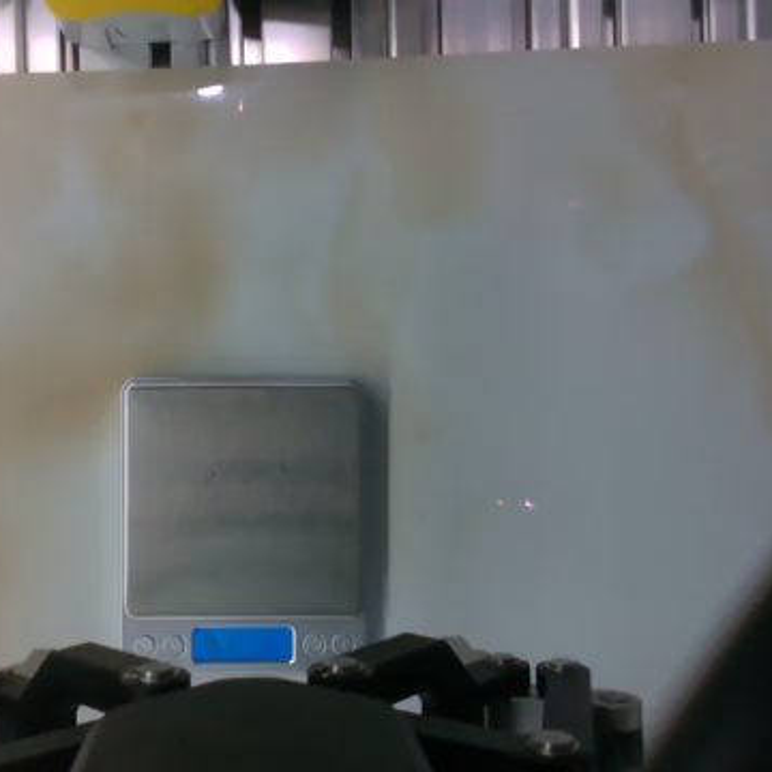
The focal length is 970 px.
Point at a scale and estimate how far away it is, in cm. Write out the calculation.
Location: (251, 462)
Edges: (123, 528), (384, 528)
Apparent size = 384 − 123 = 261 px
Real size ≈ 11.4 cm
Depth = focal length × real size / apparent size = 970 × 11.4 / 261 = 42.4 cm
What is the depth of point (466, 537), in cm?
42.8
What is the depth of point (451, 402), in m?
0.428
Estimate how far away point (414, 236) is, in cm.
42.8
